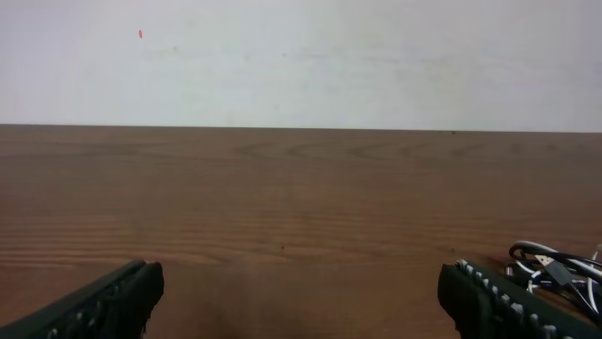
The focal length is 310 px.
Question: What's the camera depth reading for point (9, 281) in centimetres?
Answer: Roughly 27.9cm.

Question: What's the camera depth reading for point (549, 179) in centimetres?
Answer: Roughly 50.5cm.

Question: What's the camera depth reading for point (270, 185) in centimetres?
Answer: Roughly 44.0cm.

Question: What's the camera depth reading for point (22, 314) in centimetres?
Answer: Roughly 25.3cm.

